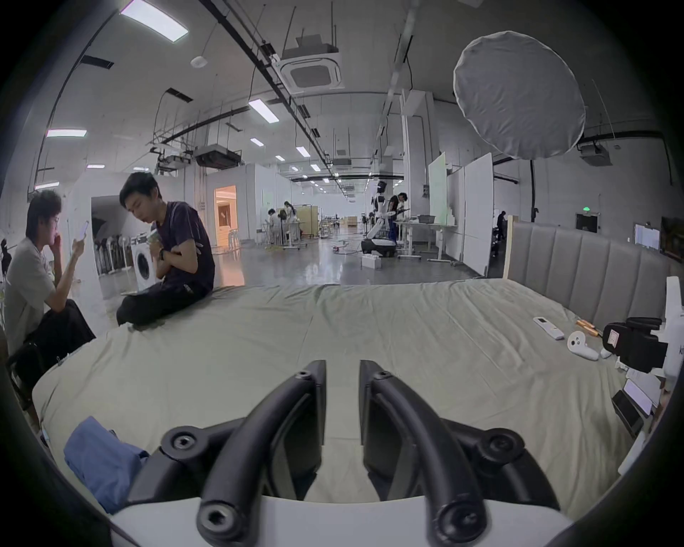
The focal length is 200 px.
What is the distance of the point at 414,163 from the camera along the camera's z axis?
203.50 inches

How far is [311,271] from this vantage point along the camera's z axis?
11.198 feet

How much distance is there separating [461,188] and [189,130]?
6.779 m

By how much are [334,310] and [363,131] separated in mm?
7750

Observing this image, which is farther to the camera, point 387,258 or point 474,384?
point 387,258

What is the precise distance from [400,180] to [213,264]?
722.3cm

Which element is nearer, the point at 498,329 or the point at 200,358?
the point at 200,358

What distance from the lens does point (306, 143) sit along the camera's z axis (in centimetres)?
649.0

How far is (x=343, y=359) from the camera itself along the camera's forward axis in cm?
46.1

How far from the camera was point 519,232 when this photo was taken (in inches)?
32.32

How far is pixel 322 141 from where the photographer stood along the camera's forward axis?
6759 millimetres

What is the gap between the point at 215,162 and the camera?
5.282 m

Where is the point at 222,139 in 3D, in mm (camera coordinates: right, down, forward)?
(-4125, -4640, 5166)

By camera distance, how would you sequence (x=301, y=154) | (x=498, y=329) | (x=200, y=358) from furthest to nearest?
(x=301, y=154)
(x=498, y=329)
(x=200, y=358)

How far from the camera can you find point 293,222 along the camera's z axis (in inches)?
237.89

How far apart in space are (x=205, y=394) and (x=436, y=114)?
7.994 metres

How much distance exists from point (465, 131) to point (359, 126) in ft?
12.422

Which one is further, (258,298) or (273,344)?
(258,298)

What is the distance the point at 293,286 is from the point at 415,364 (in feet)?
2.326

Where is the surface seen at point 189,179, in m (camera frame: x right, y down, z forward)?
(-5.413, -3.377, 5.361)

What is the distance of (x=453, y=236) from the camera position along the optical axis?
359.7cm

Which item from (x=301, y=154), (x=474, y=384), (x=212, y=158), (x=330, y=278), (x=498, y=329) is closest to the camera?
(x=474, y=384)

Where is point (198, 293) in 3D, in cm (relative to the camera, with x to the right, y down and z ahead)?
(-68.9, 9.3, 81.9)
